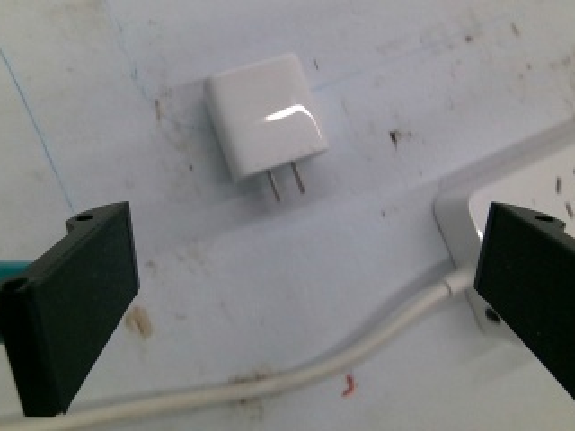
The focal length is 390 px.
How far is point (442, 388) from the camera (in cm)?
21.4
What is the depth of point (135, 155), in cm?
19.2
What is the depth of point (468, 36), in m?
0.225
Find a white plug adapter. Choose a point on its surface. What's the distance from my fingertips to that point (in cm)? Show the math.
Where the fingertips would meet: pixel (304, 241), depth ≈ 11.4 cm
White plug adapter: pixel (261, 112), depth ≈ 17.6 cm
Ahead = object depth − fingertip depth = 17.6 − 11.4 = 6.2 cm
Right of the fingertips ≈ -1.4 cm
Down from the fingertips ≈ -5.4 cm
Total distance = √(ahead² + right² + down²) = √(6.2² + (-1.4)² + (-5.4)²) = 8.3 cm
